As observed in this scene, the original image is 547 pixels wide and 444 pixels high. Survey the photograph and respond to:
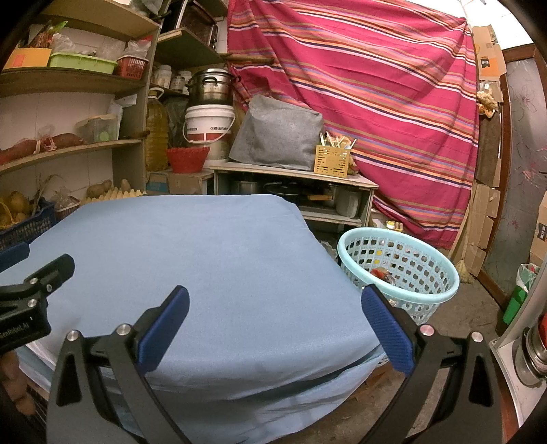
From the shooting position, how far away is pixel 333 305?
0.769ft

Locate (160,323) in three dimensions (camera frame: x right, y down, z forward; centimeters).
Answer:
(-4.8, 4.2, 7.2)

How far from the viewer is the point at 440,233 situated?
119.1cm

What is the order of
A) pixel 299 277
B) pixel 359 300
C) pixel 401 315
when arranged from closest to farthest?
pixel 401 315, pixel 359 300, pixel 299 277

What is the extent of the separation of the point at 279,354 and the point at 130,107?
45.28 inches

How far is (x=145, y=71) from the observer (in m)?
0.652

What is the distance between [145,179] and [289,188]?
2.367ft

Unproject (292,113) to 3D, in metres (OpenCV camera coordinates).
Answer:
(0.086, -0.521, 0.887)

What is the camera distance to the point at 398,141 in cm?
103.3

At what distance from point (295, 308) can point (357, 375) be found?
11.7cm

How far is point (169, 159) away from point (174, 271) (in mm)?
823

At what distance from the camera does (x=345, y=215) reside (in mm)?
971

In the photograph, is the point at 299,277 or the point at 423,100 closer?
the point at 299,277

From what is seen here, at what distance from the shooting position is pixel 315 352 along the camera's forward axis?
0.577ft

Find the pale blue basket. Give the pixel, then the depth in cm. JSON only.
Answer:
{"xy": [444, 269], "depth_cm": 30.6}

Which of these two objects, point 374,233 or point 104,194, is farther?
point 104,194

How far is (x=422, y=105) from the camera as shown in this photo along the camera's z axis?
3.044 feet

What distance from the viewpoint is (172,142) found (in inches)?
43.50
